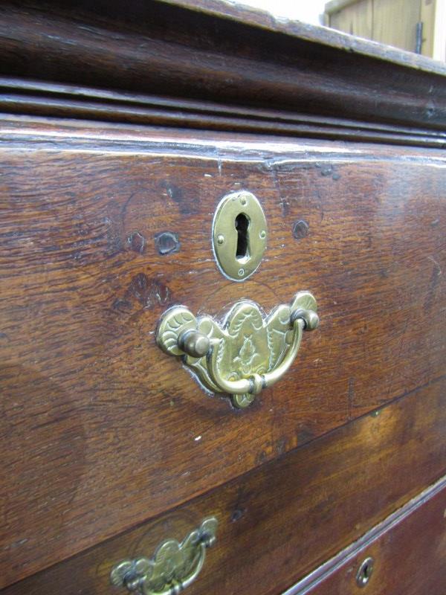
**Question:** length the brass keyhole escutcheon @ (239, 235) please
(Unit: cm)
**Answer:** 4.5

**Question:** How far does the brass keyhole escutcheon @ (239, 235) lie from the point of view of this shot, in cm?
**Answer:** 38.4

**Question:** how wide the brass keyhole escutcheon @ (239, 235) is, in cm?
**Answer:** 2.7

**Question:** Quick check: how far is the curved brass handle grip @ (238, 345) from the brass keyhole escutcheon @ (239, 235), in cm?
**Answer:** 5.6

